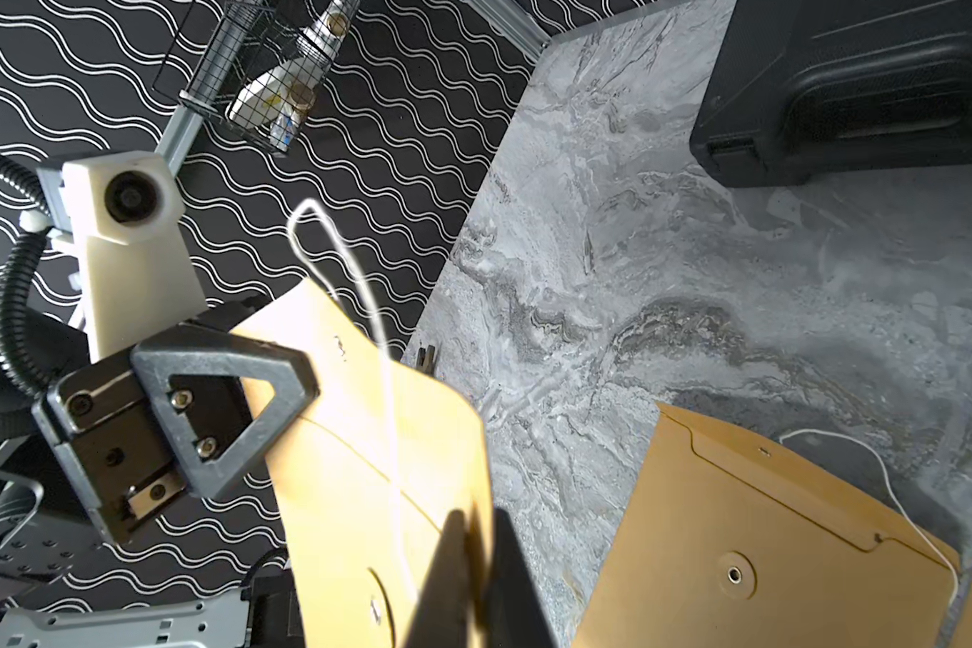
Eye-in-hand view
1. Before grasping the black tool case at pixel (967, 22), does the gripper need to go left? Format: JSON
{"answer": false}
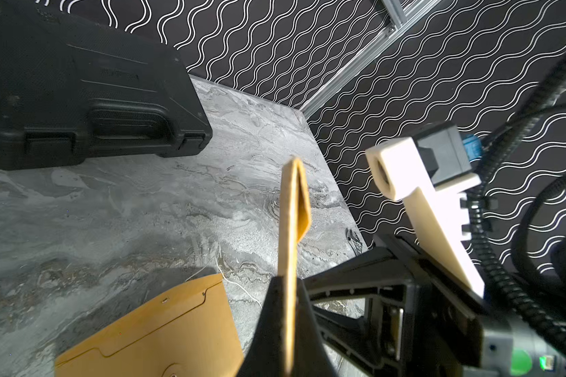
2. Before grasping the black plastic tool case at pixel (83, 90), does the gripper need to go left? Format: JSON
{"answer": true}
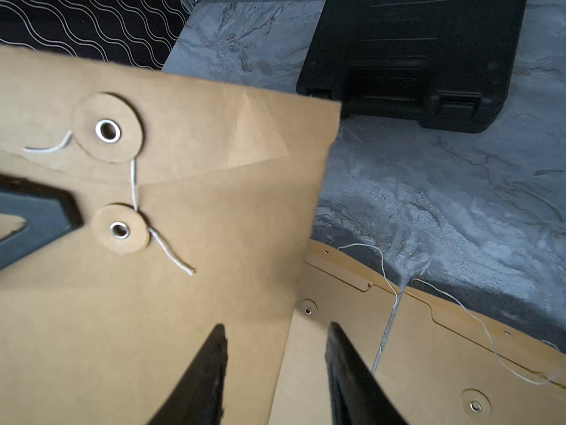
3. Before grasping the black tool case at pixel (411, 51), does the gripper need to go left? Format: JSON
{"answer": false}
